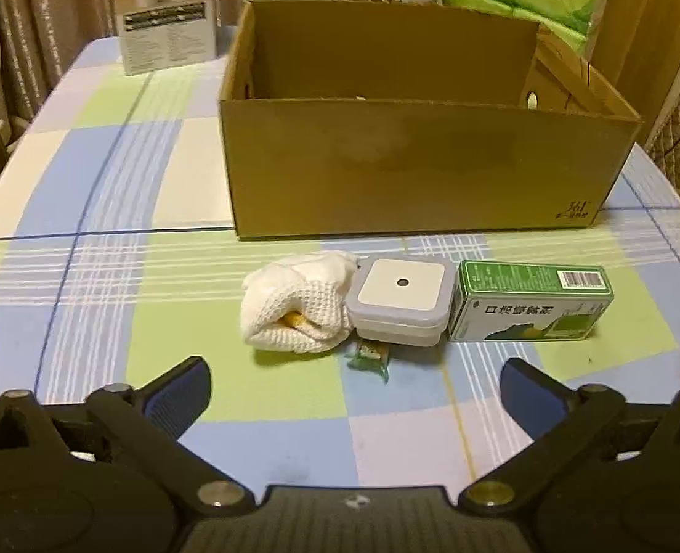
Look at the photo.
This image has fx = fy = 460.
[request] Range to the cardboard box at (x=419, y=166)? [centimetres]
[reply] 32.6 centimetres
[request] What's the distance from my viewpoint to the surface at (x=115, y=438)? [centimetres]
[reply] 7.6 centimetres
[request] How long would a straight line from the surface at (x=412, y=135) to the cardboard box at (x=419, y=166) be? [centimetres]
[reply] 3.0 centimetres
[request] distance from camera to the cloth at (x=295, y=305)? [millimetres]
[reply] 283 millimetres
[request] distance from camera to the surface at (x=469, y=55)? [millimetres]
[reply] 465 millimetres
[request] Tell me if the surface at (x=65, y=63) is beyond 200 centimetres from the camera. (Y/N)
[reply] N
